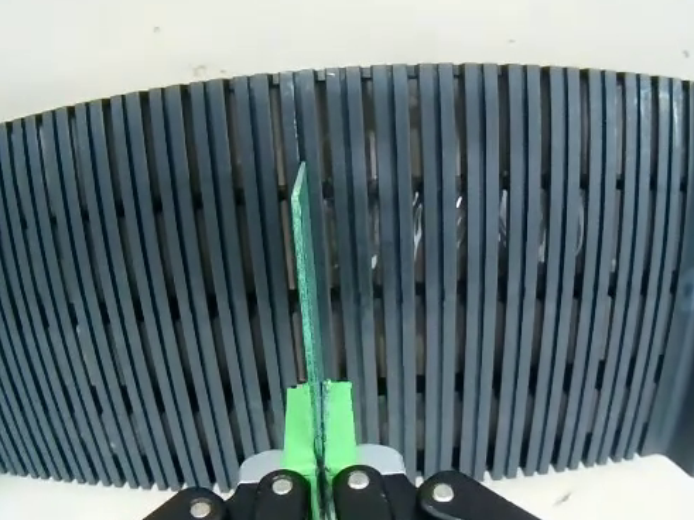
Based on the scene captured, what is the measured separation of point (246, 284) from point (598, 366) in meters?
0.15

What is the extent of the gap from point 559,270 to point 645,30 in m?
0.11

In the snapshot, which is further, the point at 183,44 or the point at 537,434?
the point at 537,434

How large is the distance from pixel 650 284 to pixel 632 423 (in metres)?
0.07

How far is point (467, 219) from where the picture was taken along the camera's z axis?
18.0 centimetres

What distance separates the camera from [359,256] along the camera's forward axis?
183 mm

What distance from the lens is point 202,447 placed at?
21.1 centimetres

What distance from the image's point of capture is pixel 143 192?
0.582 feet

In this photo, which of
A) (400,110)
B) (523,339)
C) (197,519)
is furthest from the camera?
(523,339)

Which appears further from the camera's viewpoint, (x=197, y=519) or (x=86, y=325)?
(x=86, y=325)

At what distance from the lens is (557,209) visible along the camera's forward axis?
0.18 m

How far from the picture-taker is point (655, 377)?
198mm

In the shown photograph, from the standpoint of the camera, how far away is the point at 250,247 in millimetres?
186

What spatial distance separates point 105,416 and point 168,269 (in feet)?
0.26

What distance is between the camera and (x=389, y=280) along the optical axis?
0.19 metres

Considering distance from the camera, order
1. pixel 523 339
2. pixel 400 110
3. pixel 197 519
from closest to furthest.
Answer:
1. pixel 197 519
2. pixel 400 110
3. pixel 523 339

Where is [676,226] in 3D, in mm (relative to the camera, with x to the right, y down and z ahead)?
(132, -15, 176)

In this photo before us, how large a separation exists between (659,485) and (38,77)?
15.30 inches

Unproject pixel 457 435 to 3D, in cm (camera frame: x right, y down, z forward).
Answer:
(4.8, 7.6, 20.9)

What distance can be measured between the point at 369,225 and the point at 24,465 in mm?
223

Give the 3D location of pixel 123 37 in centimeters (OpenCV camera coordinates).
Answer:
(-9.0, -9.1, 18.1)

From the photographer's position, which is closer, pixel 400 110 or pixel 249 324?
pixel 400 110

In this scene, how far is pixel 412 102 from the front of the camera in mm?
171
